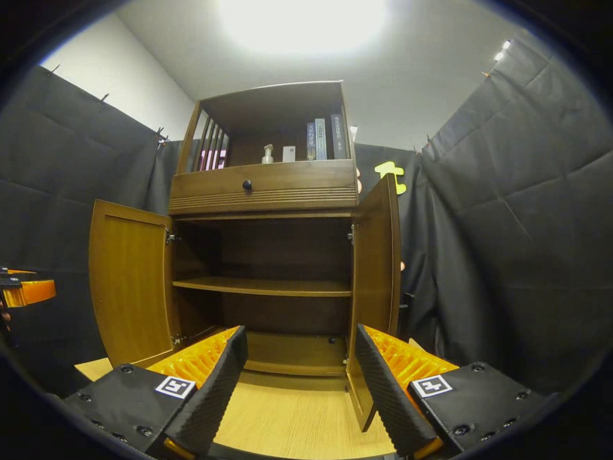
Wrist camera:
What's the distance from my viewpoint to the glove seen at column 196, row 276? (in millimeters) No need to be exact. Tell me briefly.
I don't see the glove anywhere in the frame.
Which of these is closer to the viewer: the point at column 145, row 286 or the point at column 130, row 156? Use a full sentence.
Of the point at column 145, row 286 and the point at column 130, row 156, the lower depth value goes to the point at column 145, row 286.
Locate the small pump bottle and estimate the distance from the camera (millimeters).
column 267, row 154, 865 mm
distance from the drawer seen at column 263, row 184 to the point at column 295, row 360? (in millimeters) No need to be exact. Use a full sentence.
The straight-line distance between the drawer seen at column 263, row 184 and the point at column 295, row 360 is 618 mm.
